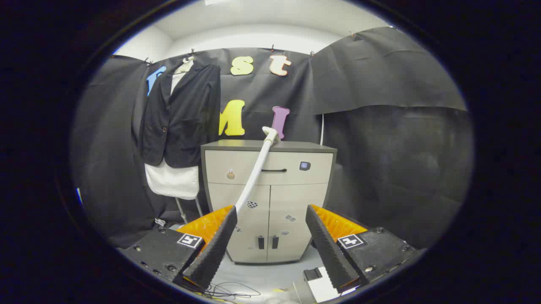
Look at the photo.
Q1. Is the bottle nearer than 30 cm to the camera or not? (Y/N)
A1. I don't see a bottle.

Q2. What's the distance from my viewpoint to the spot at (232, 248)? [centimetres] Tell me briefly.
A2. It's roughly 54.9 cm from the lens.

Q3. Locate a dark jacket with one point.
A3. (181, 118)

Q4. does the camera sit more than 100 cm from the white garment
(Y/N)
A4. N

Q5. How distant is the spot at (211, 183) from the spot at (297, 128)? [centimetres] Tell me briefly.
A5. It comes to 86.0 cm.

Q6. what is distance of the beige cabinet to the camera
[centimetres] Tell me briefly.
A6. I'd estimate 51.1 cm.

